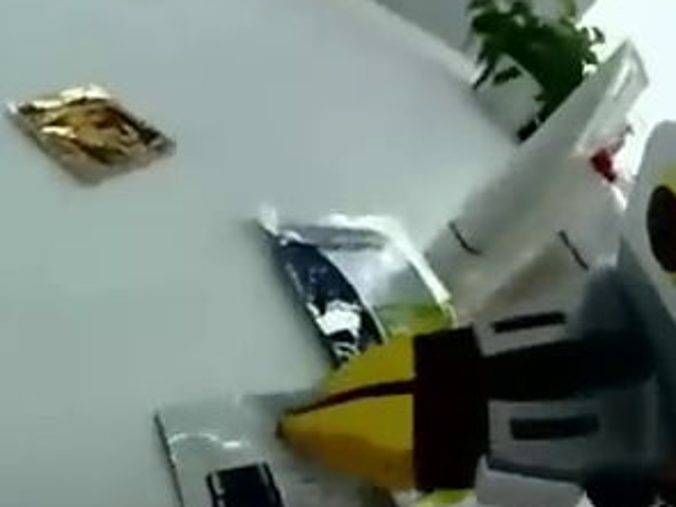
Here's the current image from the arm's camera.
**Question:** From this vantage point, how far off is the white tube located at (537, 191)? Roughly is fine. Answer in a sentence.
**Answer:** The white tube located at (537, 191) has a depth from the camera of 26 centimetres.

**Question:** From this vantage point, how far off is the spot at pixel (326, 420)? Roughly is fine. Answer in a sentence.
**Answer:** The spot at pixel (326, 420) has a depth from the camera of 14 centimetres.

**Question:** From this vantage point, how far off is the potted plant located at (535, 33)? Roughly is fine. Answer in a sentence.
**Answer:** The potted plant located at (535, 33) has a depth from the camera of 87 centimetres.

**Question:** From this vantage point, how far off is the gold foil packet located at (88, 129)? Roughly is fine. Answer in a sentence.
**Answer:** The gold foil packet located at (88, 129) has a depth from the camera of 20 centimetres.

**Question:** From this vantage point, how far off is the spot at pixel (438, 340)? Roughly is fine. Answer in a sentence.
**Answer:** The spot at pixel (438, 340) has a depth from the camera of 16 centimetres.

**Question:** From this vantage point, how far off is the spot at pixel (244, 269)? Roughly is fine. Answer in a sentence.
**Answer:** The spot at pixel (244, 269) has a depth from the camera of 20 centimetres.

